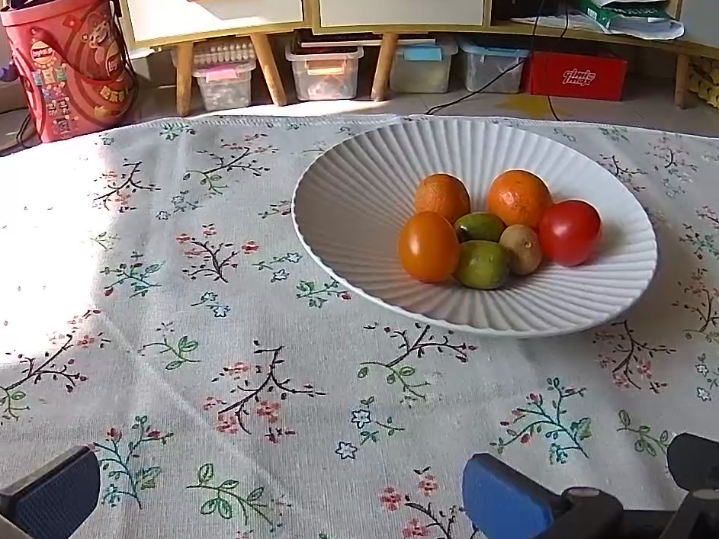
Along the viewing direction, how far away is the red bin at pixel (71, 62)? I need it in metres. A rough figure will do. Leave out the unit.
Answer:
1.10
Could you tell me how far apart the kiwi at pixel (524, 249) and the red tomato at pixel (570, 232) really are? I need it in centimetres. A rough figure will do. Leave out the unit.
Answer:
3
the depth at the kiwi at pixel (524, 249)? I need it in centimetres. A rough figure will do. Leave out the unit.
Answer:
29
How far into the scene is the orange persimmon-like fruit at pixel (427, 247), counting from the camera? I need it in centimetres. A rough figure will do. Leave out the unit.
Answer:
28
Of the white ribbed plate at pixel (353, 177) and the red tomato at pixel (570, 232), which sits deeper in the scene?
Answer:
white ribbed plate
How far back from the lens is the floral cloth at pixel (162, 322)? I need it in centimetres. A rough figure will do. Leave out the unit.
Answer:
31
